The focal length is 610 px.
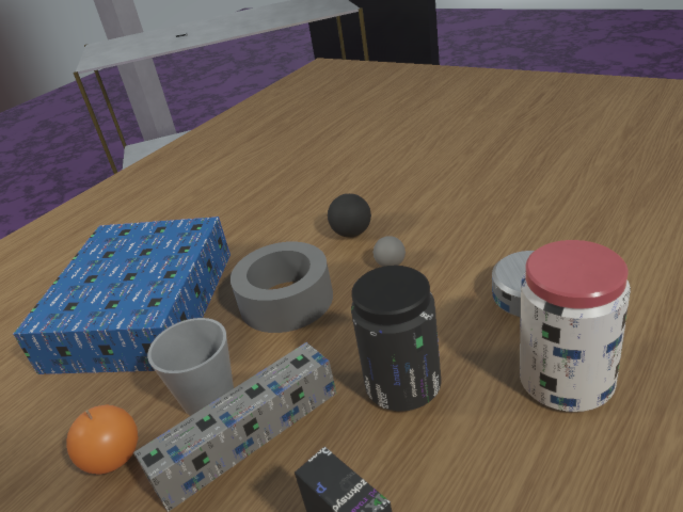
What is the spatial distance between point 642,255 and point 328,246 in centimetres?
38.6

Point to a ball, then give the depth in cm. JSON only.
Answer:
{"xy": [388, 251], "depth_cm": 73.9}

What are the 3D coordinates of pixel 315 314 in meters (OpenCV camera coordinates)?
(-0.030, 0.067, 0.699)

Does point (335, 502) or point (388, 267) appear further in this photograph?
point (388, 267)

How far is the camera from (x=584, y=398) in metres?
0.529

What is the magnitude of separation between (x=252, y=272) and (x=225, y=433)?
9.61 inches

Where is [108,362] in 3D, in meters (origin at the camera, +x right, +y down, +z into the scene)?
(-0.257, 0.117, 0.674)

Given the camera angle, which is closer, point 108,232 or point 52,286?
point 52,286

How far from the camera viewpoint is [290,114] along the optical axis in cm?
124.8

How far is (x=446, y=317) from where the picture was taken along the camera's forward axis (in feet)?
2.213

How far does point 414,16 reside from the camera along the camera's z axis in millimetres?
2088

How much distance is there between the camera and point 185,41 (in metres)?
1.608

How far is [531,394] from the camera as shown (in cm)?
55.8

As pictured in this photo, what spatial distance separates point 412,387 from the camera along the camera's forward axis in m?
0.552

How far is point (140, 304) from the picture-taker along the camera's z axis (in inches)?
26.48

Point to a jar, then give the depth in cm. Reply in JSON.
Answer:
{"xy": [572, 323], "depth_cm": 48.3}

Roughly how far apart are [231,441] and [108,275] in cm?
29.9

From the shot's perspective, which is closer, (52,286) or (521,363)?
(521,363)

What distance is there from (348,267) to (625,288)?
36.2 cm

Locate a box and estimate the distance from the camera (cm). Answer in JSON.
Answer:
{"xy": [124, 296], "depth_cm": 69.1}
